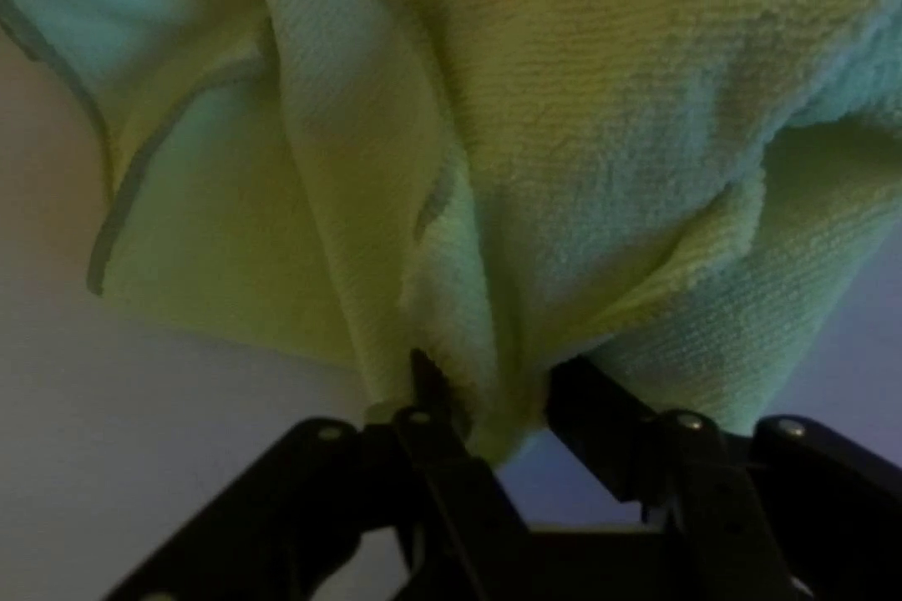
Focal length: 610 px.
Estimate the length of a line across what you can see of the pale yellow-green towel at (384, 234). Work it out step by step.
True size ~ 22.2 cm
Edge pixels: (100, 234), (885, 234)
Apparent size = 885 - 100 = 785 px
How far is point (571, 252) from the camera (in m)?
0.134
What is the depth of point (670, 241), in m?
0.132
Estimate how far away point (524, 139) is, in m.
0.133
